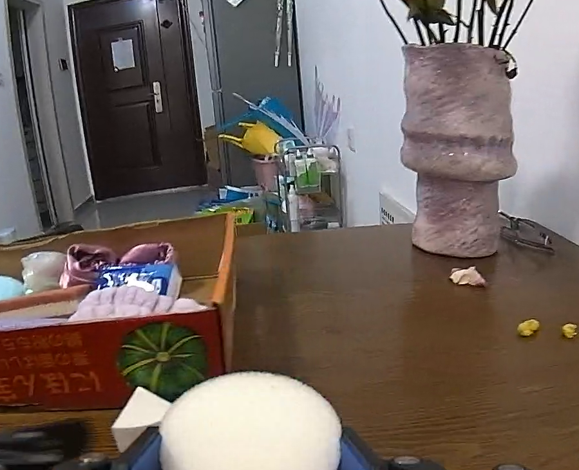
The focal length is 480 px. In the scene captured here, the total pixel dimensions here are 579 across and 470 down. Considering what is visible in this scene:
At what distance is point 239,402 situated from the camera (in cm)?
11.6

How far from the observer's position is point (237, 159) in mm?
3052

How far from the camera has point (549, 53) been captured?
0.592 m

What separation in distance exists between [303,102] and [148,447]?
9.816 ft

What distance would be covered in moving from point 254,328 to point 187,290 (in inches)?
4.54

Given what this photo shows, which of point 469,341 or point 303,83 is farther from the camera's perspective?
point 303,83

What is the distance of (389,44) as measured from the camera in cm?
131.2

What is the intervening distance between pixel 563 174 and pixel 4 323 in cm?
70.1

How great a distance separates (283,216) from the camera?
7.418 feet

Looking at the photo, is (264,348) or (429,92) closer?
(264,348)

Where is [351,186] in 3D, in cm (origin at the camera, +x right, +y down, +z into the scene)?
(25.5, -20.1, 195.5)

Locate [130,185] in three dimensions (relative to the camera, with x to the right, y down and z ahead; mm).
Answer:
(-1602, -543, 4714)

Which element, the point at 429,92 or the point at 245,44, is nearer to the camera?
the point at 429,92

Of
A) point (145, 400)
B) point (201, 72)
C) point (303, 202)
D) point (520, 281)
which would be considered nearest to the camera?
point (145, 400)

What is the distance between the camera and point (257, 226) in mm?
2406

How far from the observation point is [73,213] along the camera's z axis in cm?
415.0

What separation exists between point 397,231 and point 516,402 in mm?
372

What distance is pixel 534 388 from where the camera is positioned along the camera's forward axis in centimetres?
29.0

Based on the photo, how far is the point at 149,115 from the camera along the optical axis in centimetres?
454.7

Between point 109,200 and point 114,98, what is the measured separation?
3.431 ft

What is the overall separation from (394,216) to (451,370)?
44.13 inches

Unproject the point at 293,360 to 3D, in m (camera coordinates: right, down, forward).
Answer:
(0.003, 0.092, 0.344)

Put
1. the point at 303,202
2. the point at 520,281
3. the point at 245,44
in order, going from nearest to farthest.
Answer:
the point at 520,281, the point at 303,202, the point at 245,44
